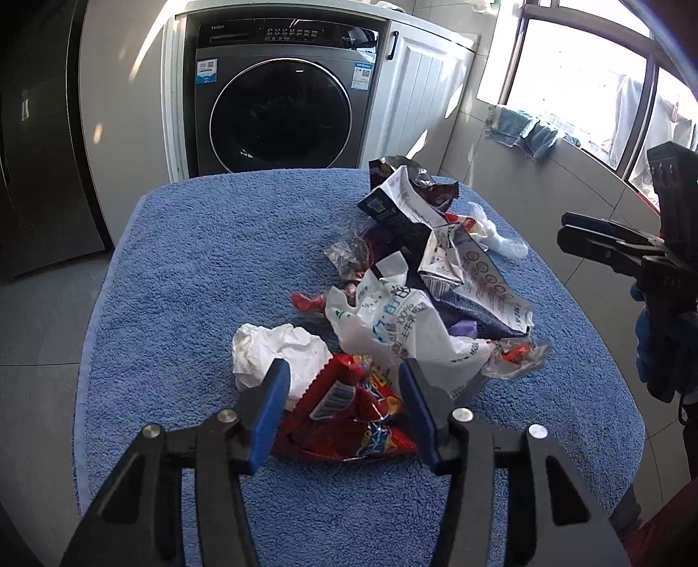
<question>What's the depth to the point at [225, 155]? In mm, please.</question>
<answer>I'd say 759mm.</answer>
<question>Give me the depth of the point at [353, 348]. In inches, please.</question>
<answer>It's about 7in away.</answer>
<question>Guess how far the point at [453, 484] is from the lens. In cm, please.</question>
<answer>The camera is 5cm from the point at [453, 484].</answer>
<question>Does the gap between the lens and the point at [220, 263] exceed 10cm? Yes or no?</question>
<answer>Yes.</answer>
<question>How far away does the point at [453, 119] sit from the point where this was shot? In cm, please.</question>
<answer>Estimated at 92cm.</answer>
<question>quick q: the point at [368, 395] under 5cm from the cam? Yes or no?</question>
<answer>No.</answer>
